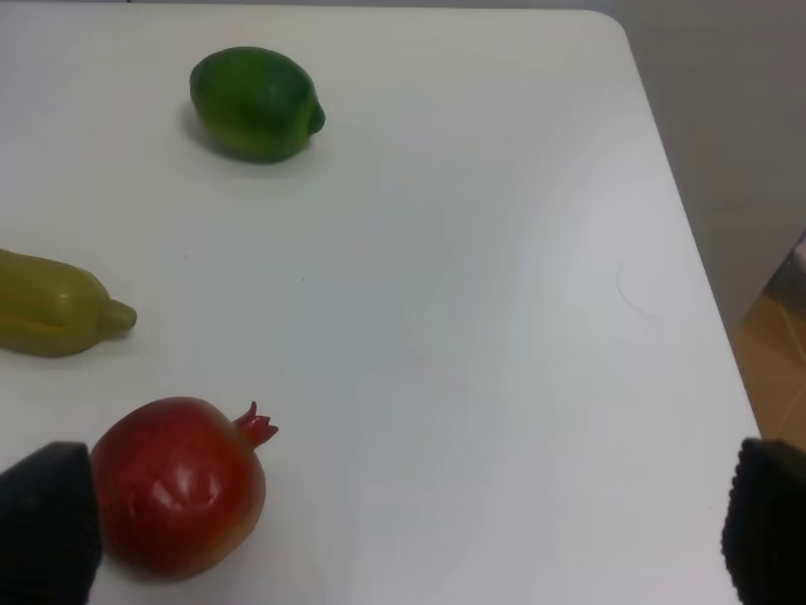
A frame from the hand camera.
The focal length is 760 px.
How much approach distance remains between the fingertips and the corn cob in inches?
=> 11.3 inches
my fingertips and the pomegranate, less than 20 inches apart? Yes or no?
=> yes
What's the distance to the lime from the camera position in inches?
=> 19.2 inches
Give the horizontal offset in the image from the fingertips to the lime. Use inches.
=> 3.3 inches to the left
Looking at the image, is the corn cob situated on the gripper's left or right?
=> left
